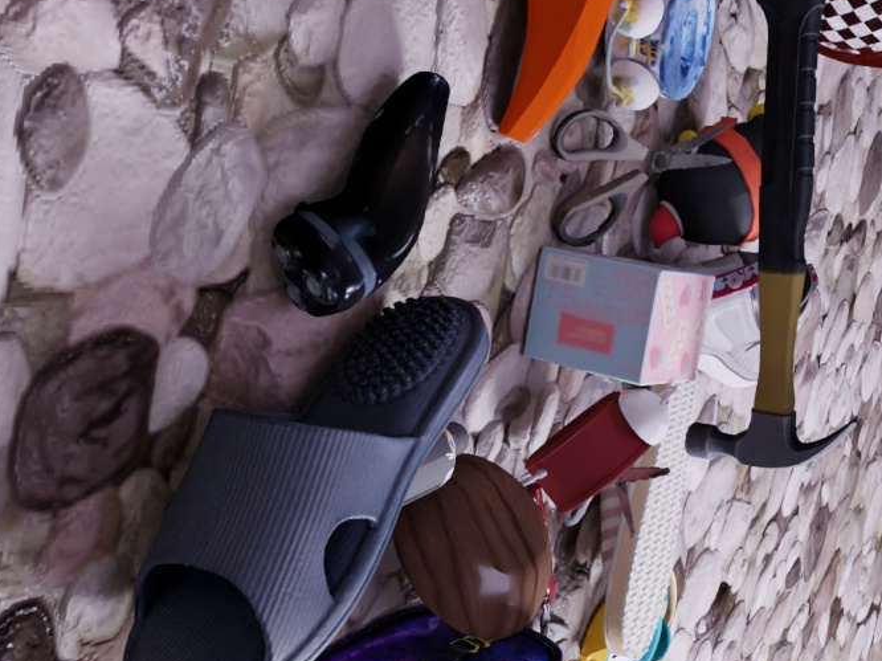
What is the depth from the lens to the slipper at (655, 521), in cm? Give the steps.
Edges: (682, 382), (627, 660)
Actual size across the view ≈ 23.3 cm
Apparent size = sqrt((682 - 627)^2 + (660 - 382)^2) = 283 px
Focal length ≈ 1220 px
Depth = focal length * actual size / apparent size = 1220 * 23.3 / 283 = 100.4 cm
